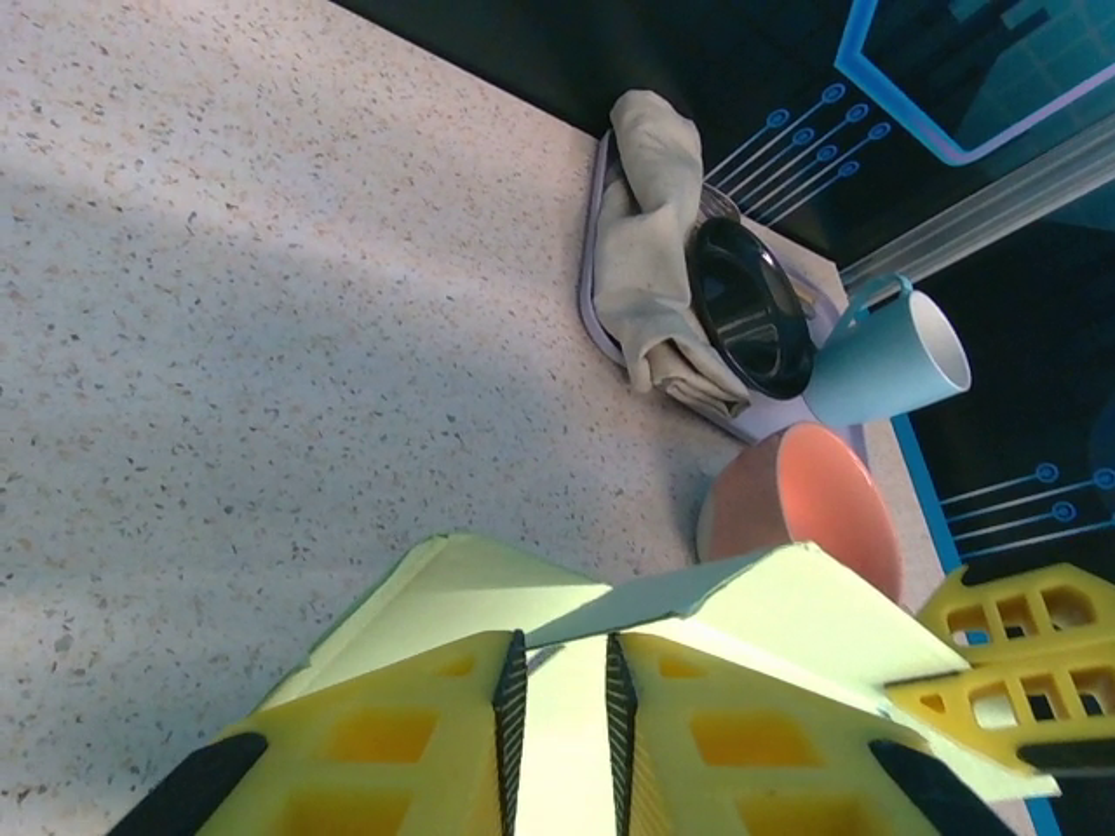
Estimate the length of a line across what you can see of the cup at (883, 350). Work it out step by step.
Real span ≈ 11.1 cm
Endpoints: (813, 377), (950, 325)
Apparent span = √((950 - 813)² + (377 - 325)²) = 147 px
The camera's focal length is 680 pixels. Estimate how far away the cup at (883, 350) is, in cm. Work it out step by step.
Distance = focal length · real span / apparent span = 680 · 11.1 / 147 = 51.3 cm
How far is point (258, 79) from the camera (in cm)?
33.0
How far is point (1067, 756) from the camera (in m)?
0.156
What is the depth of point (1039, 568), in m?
0.170
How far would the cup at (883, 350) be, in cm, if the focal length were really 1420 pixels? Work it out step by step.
Distance = focal length · real span / apparent span = 1420 · 11.1 / 147 = 107.2 cm
